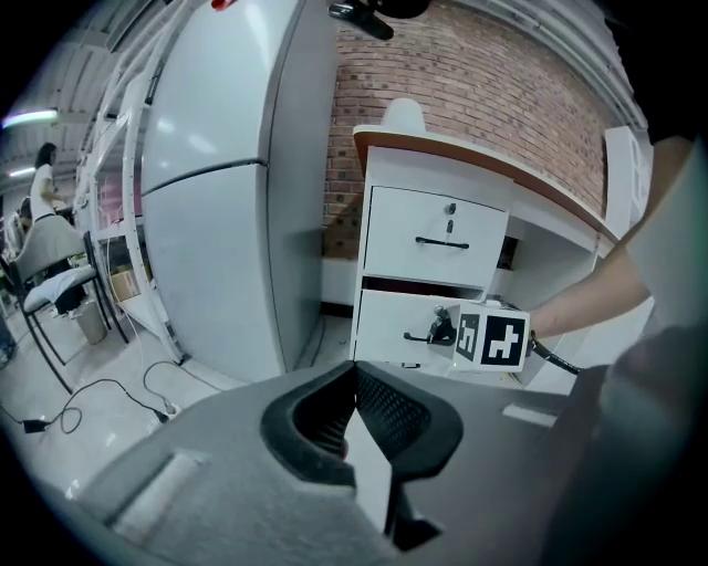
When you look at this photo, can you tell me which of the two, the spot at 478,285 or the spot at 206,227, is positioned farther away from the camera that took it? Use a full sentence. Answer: Of the spot at 478,285 and the spot at 206,227, the one with the larger depth is the spot at 478,285.
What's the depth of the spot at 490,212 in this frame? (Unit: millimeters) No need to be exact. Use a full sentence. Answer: The spot at 490,212 appears at a camera distance of 285 millimeters.
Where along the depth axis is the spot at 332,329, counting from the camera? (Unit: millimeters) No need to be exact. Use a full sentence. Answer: The spot at 332,329 sits 884 millimeters from the camera.
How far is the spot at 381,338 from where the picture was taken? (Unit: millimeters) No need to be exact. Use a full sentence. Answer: The spot at 381,338 lies at roughly 354 millimeters from the camera.
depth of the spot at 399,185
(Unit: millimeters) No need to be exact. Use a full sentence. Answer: Looking through the camera, the spot at 399,185 is about 298 millimeters away.
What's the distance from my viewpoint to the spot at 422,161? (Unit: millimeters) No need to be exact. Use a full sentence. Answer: In this image, the depth of the spot at 422,161 is roughly 275 millimeters.
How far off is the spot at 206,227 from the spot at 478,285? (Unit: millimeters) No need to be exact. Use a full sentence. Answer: Measured in 3D, the distance from the spot at 478,285 to the spot at 206,227 is 638 millimeters.
